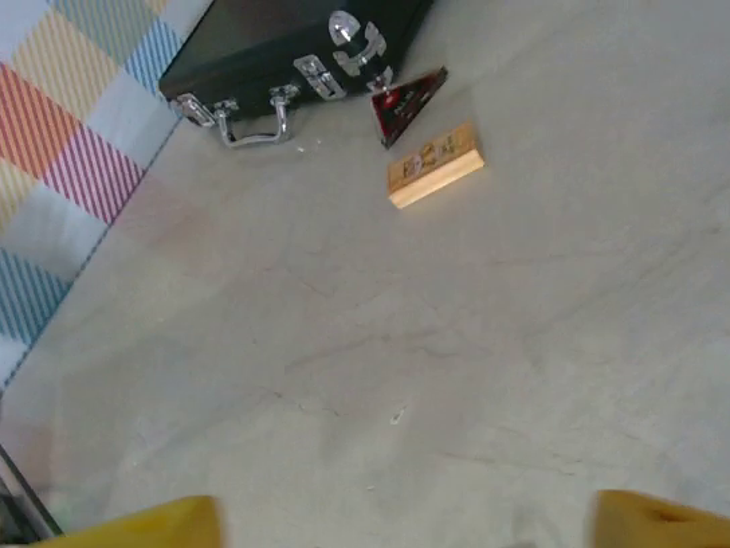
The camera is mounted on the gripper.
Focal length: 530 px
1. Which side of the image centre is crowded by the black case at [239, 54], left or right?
Left
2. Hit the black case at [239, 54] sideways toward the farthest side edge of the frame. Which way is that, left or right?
Right
